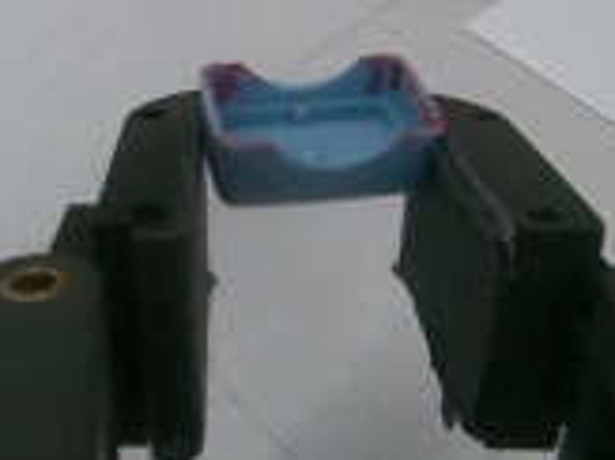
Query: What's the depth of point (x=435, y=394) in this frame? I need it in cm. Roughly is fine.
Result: 15
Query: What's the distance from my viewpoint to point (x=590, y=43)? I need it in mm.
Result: 202
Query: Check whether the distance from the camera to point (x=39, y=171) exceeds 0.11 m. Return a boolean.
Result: true
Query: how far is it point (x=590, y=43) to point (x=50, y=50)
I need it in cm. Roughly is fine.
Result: 13
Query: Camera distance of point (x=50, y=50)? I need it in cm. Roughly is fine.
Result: 20
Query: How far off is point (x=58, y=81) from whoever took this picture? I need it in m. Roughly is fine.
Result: 0.19
